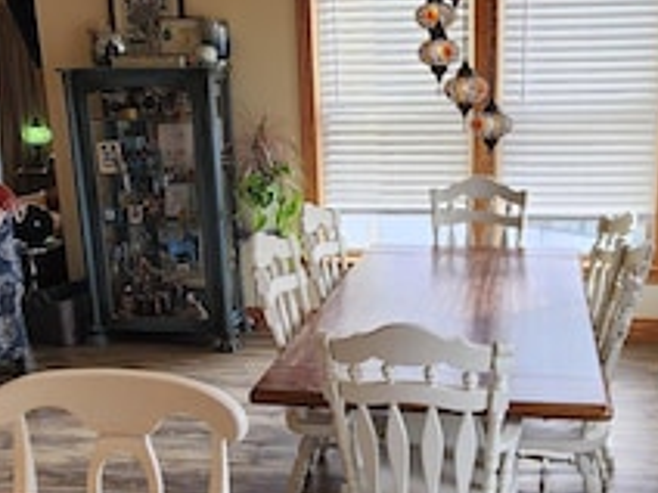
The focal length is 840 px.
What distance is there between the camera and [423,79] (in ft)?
14.1

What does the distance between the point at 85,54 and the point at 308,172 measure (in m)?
1.36

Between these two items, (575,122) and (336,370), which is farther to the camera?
(575,122)

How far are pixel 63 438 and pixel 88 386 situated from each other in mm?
2218

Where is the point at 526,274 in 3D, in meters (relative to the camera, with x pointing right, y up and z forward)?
(0.71, -0.10, 2.96)

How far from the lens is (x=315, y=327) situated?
2513 millimetres

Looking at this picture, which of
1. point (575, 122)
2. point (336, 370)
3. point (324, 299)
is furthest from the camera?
point (575, 122)

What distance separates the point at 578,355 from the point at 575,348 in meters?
0.04

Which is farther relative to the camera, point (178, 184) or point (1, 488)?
point (178, 184)

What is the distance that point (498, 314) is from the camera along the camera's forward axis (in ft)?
8.32

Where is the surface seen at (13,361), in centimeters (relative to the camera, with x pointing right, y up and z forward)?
(-151, -57, 421)

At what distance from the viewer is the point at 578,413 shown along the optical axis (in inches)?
74.5

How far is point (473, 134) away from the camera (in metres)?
4.26

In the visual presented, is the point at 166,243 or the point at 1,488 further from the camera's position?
the point at 166,243

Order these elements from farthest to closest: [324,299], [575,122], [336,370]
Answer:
[575,122] > [324,299] > [336,370]

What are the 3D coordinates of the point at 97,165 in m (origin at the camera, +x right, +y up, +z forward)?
(-1.19, 0.41, 4.52)

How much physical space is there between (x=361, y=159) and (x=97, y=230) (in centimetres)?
145

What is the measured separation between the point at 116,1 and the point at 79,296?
5.17 feet

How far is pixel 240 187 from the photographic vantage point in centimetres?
453

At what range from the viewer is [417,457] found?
2.20 metres

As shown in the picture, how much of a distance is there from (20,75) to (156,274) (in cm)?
333

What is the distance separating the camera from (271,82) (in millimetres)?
4459

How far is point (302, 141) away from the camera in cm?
449
